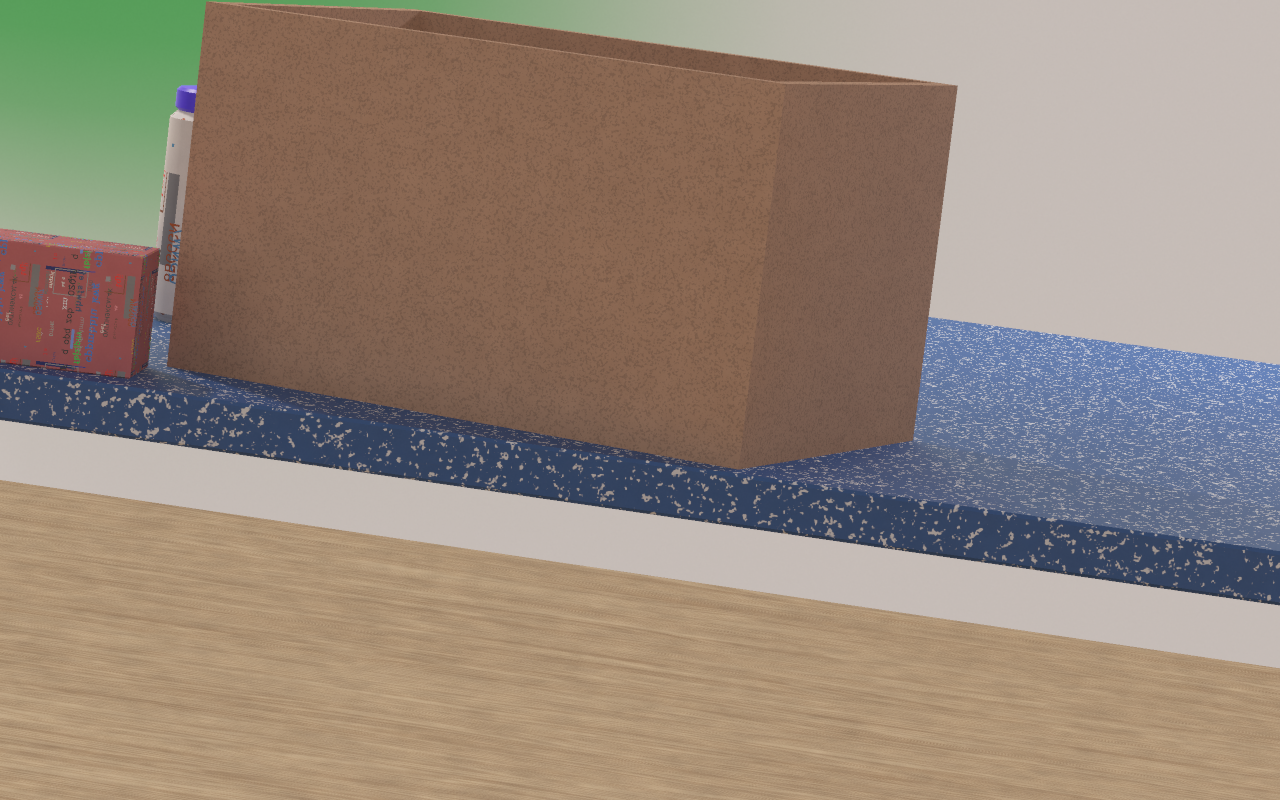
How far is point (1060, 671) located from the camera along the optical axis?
7085mm

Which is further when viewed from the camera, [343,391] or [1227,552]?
[343,391]

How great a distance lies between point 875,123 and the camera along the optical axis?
2.827 m

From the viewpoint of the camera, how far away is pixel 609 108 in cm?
274.8

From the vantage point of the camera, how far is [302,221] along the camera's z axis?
111.79 inches

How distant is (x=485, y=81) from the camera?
109.52 inches

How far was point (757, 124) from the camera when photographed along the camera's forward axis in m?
2.709

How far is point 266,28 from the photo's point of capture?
2.843 meters

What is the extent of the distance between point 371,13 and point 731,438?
451mm

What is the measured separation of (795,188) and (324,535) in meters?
4.852

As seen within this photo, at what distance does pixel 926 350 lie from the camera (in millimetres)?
3516

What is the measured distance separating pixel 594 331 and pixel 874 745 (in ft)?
11.839

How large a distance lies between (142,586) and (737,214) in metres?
4.239

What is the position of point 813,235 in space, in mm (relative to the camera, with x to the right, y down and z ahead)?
(100, -95, 2770)

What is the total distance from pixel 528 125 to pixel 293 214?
165mm

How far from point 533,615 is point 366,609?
0.266 m

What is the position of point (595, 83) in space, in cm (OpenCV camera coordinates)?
(-2.5, -18.1, 275.1)

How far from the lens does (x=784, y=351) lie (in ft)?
9.050

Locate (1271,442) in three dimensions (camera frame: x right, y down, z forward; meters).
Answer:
(0.418, 0.028, 3.185)

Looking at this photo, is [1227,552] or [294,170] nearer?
[1227,552]
